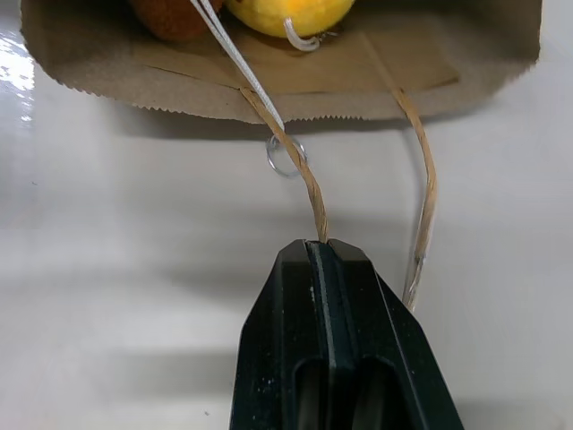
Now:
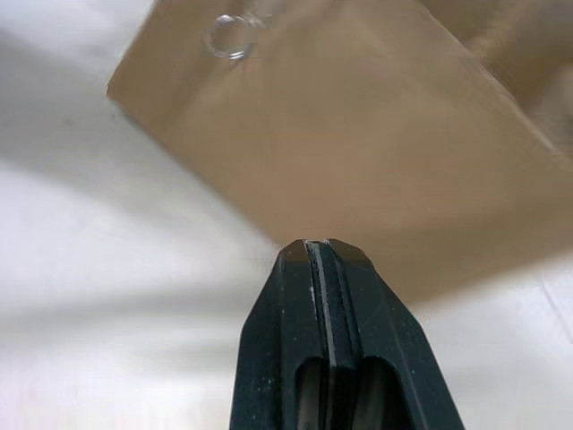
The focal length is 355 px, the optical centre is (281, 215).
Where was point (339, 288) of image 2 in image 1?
on the gripper
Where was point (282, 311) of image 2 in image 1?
on the gripper
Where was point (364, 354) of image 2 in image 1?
on the gripper
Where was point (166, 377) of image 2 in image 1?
hidden
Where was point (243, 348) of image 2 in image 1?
on the gripper
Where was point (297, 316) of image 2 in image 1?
on the gripper
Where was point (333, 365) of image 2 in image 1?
on the gripper
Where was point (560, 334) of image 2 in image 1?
out of view
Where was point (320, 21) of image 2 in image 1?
out of view
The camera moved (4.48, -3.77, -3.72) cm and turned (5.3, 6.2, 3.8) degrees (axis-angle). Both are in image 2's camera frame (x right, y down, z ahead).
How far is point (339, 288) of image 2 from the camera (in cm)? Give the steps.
In image 1: it moves with the camera, so can't triangulate
Estimated depth ~ 7.0 cm
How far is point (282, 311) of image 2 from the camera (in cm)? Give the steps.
In image 1: it moves with the camera, so can't triangulate
Estimated depth ~ 6.4 cm
